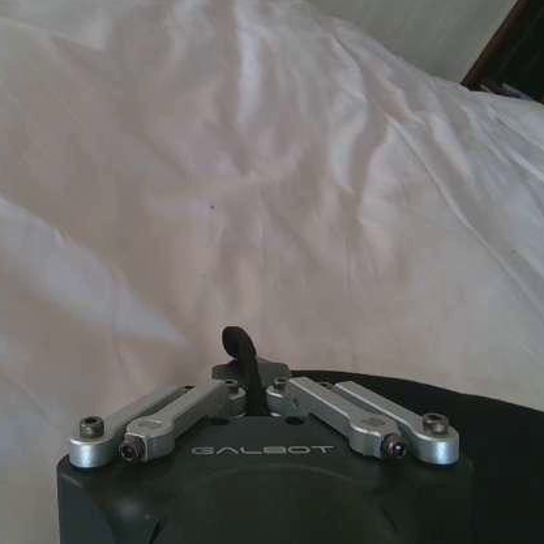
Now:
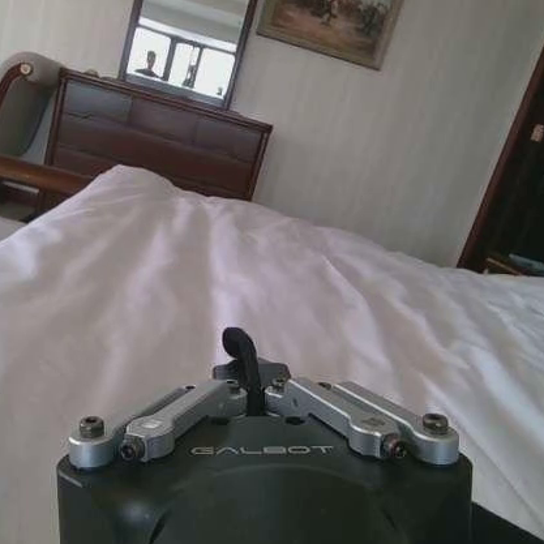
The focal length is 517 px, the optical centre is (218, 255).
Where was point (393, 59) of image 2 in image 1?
out of view
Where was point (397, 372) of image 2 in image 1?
[371, 107]
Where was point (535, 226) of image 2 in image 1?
[540, 64]
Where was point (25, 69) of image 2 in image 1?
out of view
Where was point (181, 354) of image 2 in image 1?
[220, 56]
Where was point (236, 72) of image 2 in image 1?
out of view
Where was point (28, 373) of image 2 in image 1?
[129, 31]
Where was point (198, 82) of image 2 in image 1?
out of view
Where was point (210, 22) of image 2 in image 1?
out of view
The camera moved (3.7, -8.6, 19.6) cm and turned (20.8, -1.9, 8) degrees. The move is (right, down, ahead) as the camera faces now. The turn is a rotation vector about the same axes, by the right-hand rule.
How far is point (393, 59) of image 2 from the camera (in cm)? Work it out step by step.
Same point in image 1: out of view, so can't triangulate
Depth by eye ≈ 319.4 cm
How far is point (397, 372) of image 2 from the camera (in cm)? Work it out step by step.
Same point in image 1: (371, 107)
Lens distortion: small
Without the rotation = (371, 107) rotated by (-20.8, 1.9, -8) degrees = (374, 277)
Shift in y = 277 − 372 = -95 px
Pixels from centre = 277 − 255 = 22 px
Depth = (focal length × move down − pixels from centre × move ahead) ÷ shift = (517 × (-8.6) − 22 × 19.6) ÷ (-95) = (-4446.2 − 431.2) ÷ (-95) = -4877.4 ÷ (-95) = 51.3 cm
